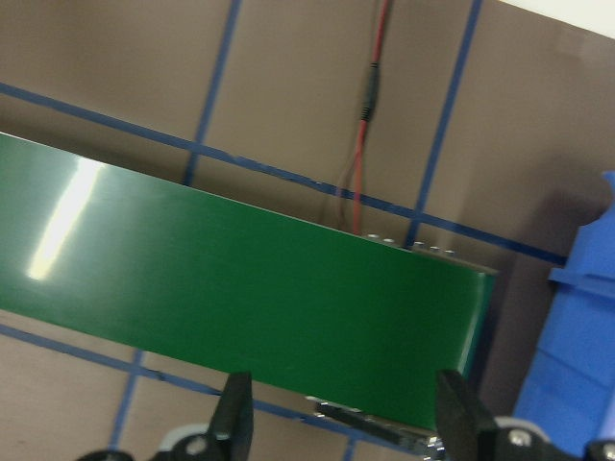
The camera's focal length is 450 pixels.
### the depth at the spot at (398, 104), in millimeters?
Approx. 448 mm

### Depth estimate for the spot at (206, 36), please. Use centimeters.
Approx. 44.2 cm

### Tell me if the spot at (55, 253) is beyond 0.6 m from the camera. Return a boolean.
False

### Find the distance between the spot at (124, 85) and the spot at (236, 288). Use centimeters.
Approx. 23.8 cm

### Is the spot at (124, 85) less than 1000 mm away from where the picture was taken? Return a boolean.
True

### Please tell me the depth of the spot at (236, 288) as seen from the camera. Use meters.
Approx. 0.374 m

